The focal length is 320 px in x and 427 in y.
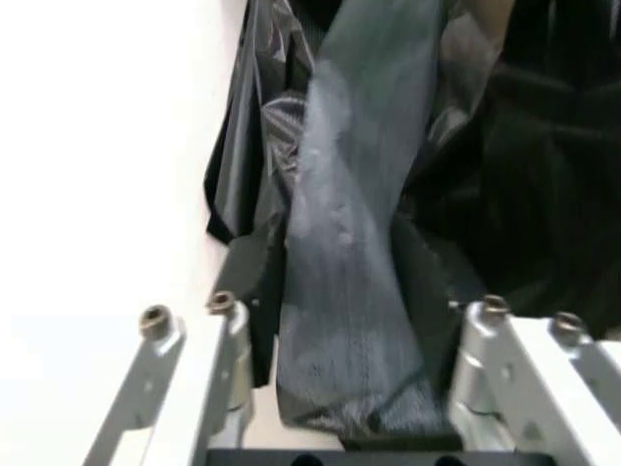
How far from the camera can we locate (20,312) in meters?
0.192

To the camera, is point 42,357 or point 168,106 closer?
point 42,357

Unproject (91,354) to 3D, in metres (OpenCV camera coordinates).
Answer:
(-0.142, 0.059, 0.208)

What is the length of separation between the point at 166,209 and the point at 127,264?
0.125ft

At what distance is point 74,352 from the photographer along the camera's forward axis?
8.01 inches

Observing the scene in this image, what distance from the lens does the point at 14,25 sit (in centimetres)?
20.0

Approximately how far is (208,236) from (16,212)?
0.371ft

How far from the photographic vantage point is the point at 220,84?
10.18 inches

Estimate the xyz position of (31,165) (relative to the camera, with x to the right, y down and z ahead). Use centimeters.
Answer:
(-17.2, -3.1, 19.9)

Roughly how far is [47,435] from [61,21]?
7.69 inches

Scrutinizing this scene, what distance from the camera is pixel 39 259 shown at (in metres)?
0.198

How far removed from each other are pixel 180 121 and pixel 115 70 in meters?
0.047

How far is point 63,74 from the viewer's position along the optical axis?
20.9cm

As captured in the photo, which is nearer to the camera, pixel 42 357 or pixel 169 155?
pixel 42 357

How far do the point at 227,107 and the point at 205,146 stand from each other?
29mm

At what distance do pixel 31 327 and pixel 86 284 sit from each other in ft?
0.107

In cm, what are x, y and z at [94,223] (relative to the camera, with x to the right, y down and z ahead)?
(-14.2, -0.5, 21.3)

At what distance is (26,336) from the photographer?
19.3 cm

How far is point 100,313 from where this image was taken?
21.2cm

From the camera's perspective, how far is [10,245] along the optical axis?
0.192 meters
